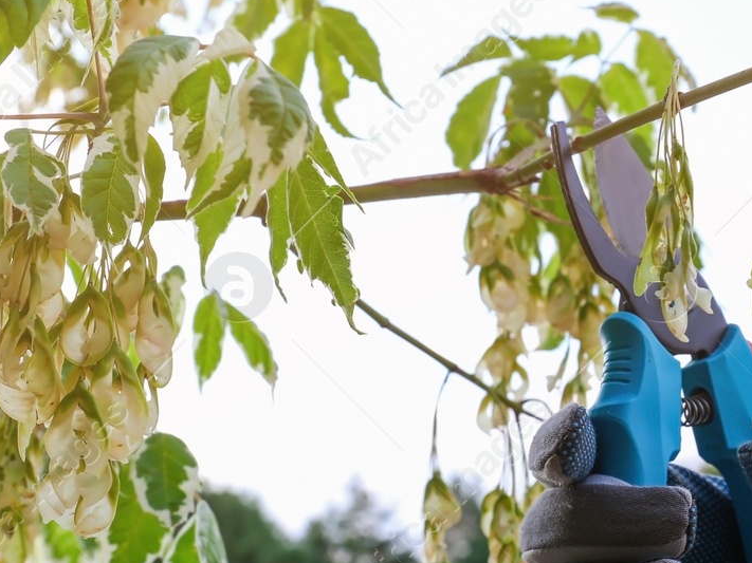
> open gripper how much for the pruner blade at (627, 237)?
roughly 2.0cm
> How much does the pruner blade at (627, 237) measure along its longest side?
roughly 8.1cm
> How far back from the lens is the blue plastic handle at (642, 463)?
roughly 41.6cm
